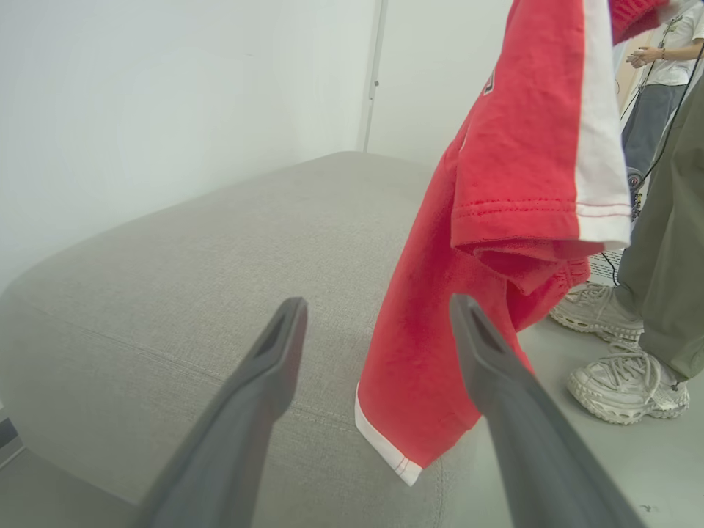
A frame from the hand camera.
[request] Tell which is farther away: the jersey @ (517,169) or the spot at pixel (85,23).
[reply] The spot at pixel (85,23) is farther.
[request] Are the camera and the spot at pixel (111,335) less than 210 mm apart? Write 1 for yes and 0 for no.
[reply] 0
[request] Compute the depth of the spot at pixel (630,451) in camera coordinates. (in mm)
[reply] Around 619 mm.
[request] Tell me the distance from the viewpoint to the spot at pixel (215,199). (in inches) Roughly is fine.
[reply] About 25 in.
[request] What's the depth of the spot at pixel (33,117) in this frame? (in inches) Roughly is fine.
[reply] Depth: 20 in.
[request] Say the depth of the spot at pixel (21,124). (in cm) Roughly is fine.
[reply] Roughly 51 cm.
